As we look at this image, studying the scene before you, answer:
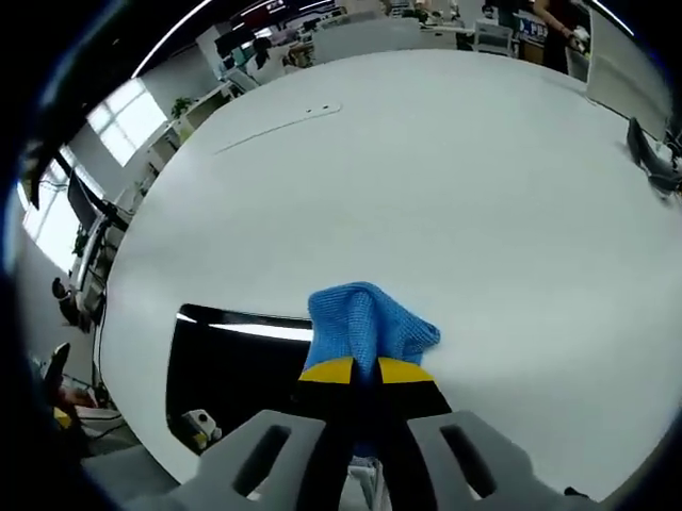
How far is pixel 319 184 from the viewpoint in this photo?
8.75 inches

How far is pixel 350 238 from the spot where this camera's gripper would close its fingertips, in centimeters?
9.0

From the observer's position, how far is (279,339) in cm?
14.9

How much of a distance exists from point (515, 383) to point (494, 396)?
0.016 m

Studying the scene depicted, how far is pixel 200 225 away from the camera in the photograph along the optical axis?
254 millimetres

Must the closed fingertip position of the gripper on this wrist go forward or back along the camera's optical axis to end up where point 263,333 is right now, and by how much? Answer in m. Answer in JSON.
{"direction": "forward", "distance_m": 0.027}

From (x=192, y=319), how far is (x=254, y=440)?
194 millimetres

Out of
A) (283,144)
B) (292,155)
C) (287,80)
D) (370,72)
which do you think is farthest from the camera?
(287,80)

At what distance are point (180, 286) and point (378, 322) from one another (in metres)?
0.245

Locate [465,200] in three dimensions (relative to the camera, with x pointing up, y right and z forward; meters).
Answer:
(0.051, 0.096, 0.171)

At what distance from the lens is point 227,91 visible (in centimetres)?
239.0

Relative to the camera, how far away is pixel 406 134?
232mm

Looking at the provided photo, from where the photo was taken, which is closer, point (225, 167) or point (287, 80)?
point (225, 167)

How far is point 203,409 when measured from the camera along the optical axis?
0.434 ft

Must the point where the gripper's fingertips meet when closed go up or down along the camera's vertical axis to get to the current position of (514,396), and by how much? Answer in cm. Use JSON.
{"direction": "down", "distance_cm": 3.3}

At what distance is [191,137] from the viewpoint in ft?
1.882

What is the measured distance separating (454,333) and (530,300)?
63mm

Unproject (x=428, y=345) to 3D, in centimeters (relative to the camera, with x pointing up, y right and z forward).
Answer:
(-5.2, 4.6, 12.3)

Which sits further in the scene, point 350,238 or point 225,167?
point 225,167

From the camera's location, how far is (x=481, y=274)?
0.458 ft

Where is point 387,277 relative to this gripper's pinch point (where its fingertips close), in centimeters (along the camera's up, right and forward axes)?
(4.3, 1.3, 2.9)

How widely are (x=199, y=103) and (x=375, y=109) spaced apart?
12.325 ft

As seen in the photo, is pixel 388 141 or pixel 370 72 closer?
pixel 388 141

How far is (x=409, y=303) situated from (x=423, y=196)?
3.78 inches

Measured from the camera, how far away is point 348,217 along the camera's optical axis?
191mm

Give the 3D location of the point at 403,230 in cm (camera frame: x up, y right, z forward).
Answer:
(2.3, 3.9, 17.2)

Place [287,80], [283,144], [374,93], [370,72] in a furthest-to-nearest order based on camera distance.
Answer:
[287,80], [370,72], [374,93], [283,144]
